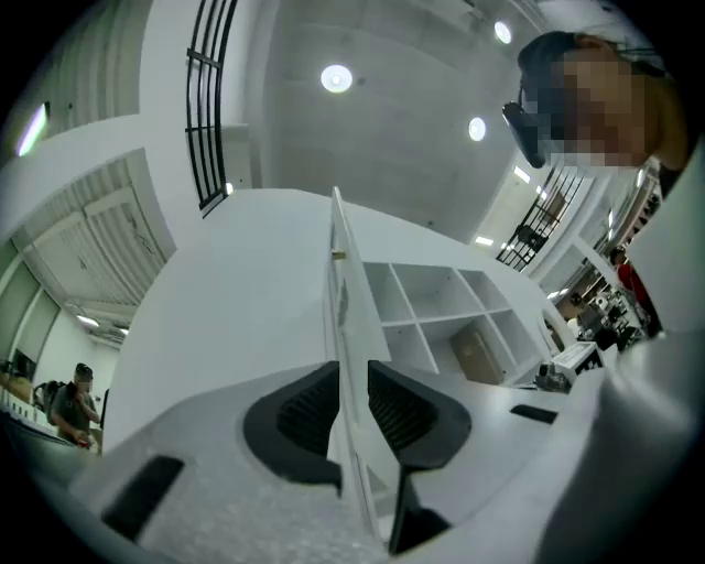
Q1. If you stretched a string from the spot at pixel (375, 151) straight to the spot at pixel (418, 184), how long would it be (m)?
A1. Approximately 1.60 m.

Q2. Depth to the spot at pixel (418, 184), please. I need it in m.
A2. Maybe 4.40 m.

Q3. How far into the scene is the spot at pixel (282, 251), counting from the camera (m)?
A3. 1.08 m, roughly.

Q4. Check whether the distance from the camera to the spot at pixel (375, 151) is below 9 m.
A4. Yes

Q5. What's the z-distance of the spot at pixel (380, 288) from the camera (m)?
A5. Depth: 0.85 m.

